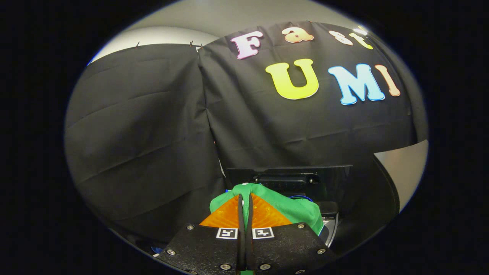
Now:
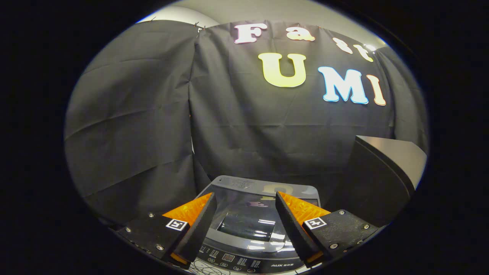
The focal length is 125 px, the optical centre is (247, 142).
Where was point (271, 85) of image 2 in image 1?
[286, 100]
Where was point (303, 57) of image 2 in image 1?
[310, 61]
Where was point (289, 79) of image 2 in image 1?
[302, 89]
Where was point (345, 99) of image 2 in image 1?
[363, 99]
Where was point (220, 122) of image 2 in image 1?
[245, 145]
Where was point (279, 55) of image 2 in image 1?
[286, 65]
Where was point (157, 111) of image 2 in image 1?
[182, 142]
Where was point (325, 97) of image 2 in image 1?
[343, 101]
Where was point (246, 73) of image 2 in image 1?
[258, 92]
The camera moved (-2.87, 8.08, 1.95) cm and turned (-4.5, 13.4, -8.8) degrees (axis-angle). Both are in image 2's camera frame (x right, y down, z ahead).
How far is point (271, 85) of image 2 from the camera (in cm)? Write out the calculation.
Same point in image 1: (286, 100)
Lens distortion: too large to triangulate
Depth by eye: about 70.7 cm
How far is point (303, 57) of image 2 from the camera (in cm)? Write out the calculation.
Same point in image 1: (310, 61)
Lens distortion: too large to triangulate
Depth by eye: about 60.4 cm
